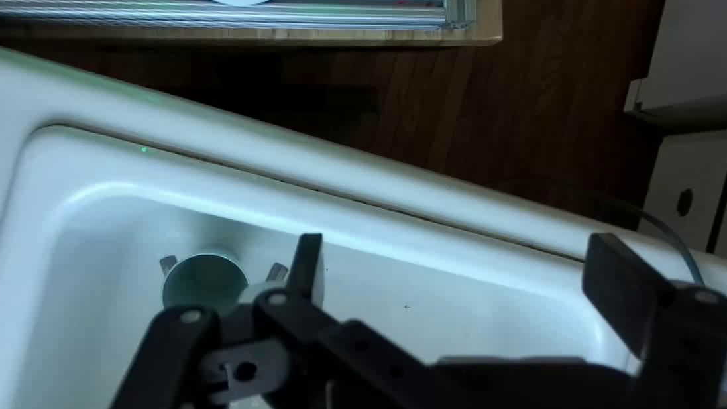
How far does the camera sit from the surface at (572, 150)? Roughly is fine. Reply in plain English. From where the picture was taken, the surface at (572, 150) is about 1.6 m away.
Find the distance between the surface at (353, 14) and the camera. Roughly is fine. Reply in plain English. As far as I can tell, the surface at (353, 14) is 0.5 m from the camera.
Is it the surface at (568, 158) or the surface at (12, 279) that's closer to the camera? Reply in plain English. Of the surface at (568, 158) and the surface at (12, 279), the camera is closer to the surface at (12, 279).
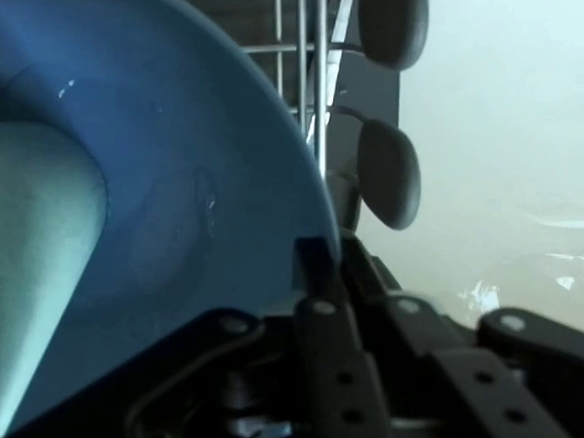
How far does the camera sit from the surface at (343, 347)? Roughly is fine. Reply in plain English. From where the picture was taken, the surface at (343, 347) is about 0.1 m away.
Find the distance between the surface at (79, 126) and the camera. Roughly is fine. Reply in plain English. As far as I can tell, the surface at (79, 126) is 0.2 m from the camera.
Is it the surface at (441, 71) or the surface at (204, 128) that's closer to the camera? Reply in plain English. Of the surface at (441, 71) and the surface at (204, 128), the camera is closer to the surface at (204, 128).
